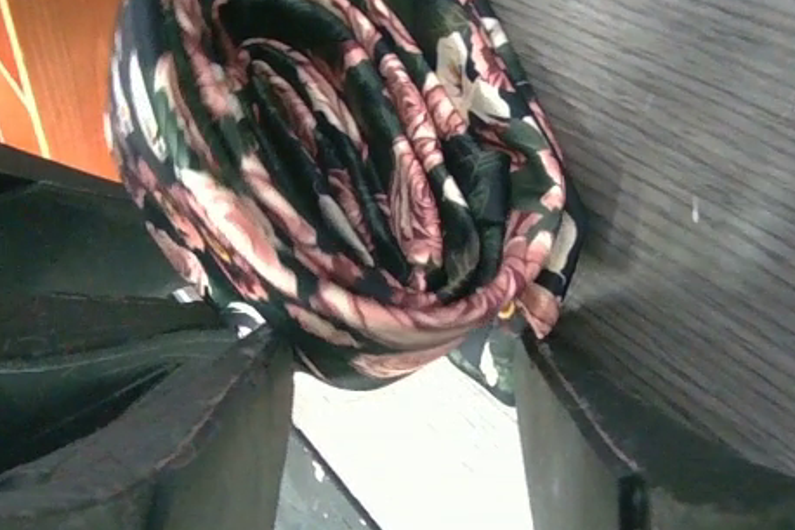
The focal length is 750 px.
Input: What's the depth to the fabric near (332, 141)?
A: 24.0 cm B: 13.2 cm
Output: B
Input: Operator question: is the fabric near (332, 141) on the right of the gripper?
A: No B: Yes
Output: A
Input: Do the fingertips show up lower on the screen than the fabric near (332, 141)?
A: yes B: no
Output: A
